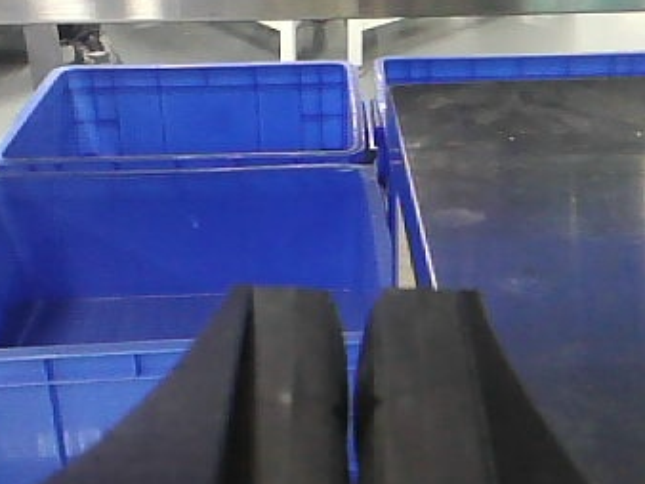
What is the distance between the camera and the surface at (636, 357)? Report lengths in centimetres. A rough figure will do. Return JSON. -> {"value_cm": 34}
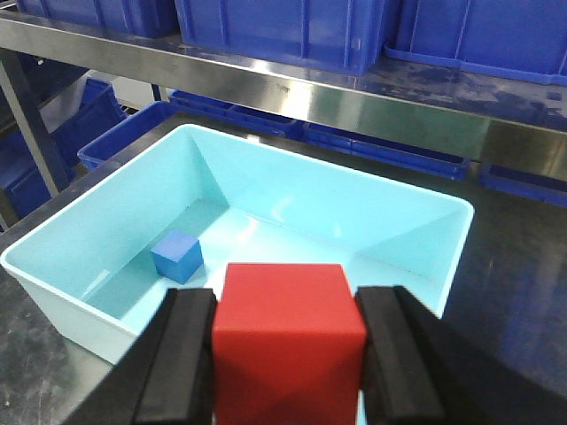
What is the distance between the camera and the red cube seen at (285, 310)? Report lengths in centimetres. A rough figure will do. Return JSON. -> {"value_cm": 10}
